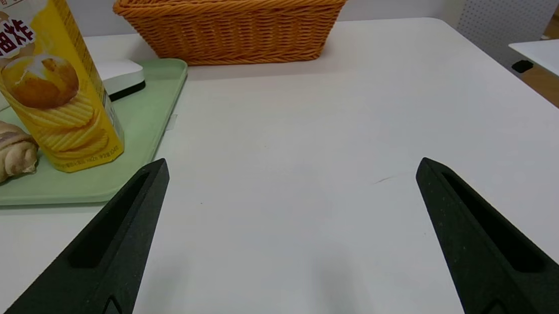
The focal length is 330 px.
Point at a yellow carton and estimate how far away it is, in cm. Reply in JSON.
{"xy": [20, 33], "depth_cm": 21.3}
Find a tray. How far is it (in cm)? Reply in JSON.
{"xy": [47, 187], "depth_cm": 27.9}
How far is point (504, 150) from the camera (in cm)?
28.5
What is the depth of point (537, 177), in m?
0.257
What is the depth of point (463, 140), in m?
0.300
